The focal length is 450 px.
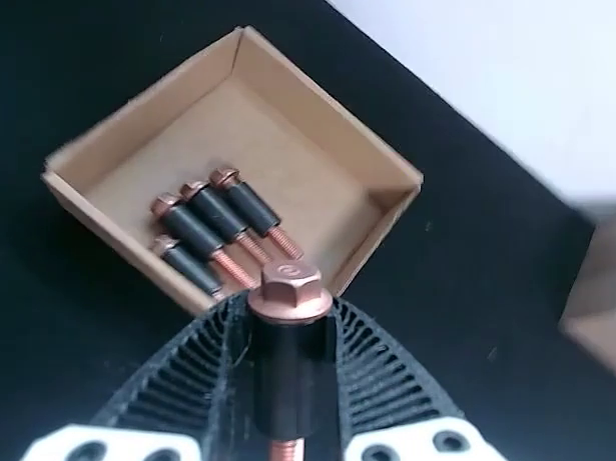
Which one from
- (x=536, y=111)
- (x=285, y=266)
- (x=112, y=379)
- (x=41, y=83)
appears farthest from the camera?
(x=536, y=111)

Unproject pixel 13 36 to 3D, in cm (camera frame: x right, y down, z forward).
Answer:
(-18.5, -12.2, 28.7)

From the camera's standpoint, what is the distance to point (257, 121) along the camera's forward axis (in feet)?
1.031

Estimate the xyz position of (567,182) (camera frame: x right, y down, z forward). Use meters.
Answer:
(0.215, -0.040, 0.373)

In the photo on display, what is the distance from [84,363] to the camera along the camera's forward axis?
0.238 m

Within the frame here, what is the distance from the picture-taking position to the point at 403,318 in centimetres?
30.2

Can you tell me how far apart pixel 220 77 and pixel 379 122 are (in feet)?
0.404

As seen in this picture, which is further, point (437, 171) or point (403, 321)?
point (437, 171)

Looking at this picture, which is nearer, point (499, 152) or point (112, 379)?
point (112, 379)

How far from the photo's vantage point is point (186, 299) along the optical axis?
23.8 centimetres

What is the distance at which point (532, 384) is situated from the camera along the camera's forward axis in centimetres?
31.7

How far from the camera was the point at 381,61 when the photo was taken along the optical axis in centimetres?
37.2

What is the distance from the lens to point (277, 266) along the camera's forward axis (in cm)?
12.4

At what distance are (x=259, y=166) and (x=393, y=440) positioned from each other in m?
0.246

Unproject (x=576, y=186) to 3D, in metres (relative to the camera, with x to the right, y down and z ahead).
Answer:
(0.221, -0.036, 0.371)

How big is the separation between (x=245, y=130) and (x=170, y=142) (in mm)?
51

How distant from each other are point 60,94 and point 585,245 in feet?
1.330

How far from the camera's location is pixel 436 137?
36.3 cm

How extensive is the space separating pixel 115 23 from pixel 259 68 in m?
0.105

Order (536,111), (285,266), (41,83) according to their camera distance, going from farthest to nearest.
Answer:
(536,111), (41,83), (285,266)

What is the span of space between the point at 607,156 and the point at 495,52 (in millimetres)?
116

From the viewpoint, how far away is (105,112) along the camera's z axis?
0.287 meters

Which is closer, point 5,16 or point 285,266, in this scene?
point 285,266
